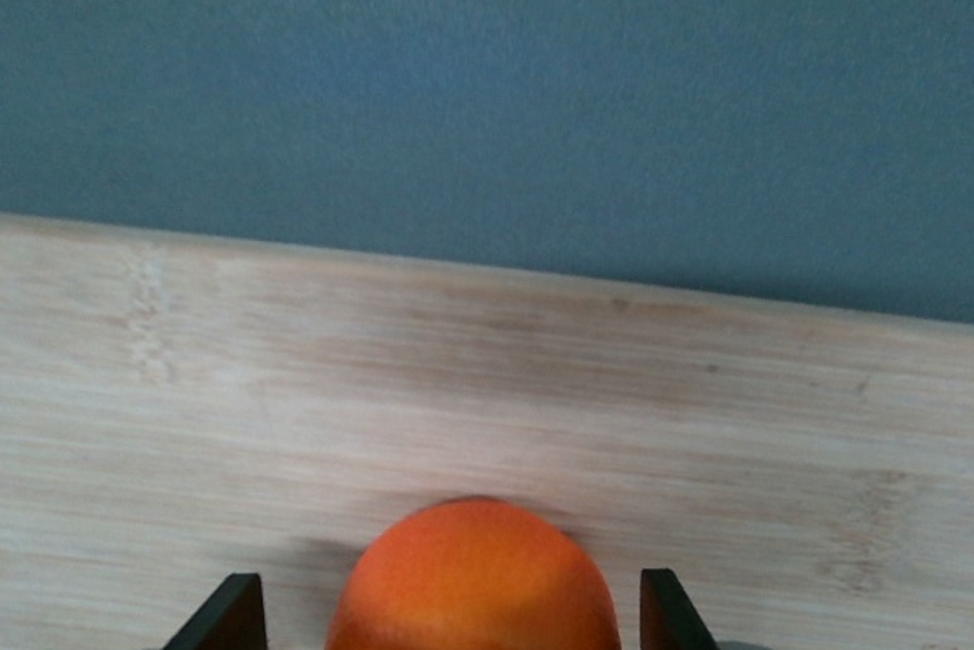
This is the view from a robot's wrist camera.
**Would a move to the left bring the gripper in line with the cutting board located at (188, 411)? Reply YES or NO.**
YES

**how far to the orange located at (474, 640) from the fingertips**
about 1.5 inches

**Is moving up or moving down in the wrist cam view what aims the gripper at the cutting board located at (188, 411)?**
up

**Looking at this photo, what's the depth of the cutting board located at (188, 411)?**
about 6.3 inches

